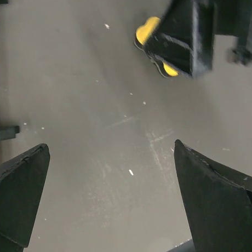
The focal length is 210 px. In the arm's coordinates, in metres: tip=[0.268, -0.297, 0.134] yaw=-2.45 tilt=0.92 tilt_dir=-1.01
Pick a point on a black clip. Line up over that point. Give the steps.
Black clip: at (0, 132)
Going straight down, the gripper lands at: (95, 140)
Gap right in the image ≈ -0.100 m
Gap up in the image ≈ 0.009 m
Image right, in the arm's axes = (cos(yaw), sin(yaw)) = (cos(-2.45), sin(-2.45)) = (-0.770, -0.638)
Image up, in the arm's axes = (-sin(yaw), cos(yaw)) = (0.638, -0.770)
Move = gap right × image right + gap up × image up = -0.100 × (-0.770, -0.638) + 0.009 × (0.638, -0.770) = (0.083, 0.057) m
Target = tip + move = (0.268, -0.297) + (0.083, 0.057) = (0.351, -0.240) m
Distance to move = √(0.083² + 0.057²) = 0.101 m
Lined up before moving (within 0.02 m)? 0.101 ≥ 0.02, so no
